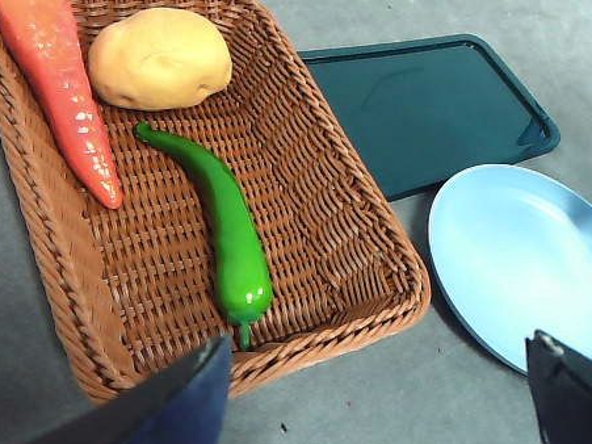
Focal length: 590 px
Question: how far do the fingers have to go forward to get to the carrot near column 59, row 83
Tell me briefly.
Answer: It's 23.7 centimeters.

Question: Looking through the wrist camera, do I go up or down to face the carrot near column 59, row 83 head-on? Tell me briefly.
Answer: Move the hand up.

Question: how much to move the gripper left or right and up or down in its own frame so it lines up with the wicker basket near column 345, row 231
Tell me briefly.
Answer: Go 2.3 centimeters to the left and 6.5 centimeters down.

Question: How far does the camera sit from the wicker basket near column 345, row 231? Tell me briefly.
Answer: 39.0 centimeters.

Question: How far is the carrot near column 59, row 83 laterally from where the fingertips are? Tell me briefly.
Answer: About 18.5 centimeters to the left.

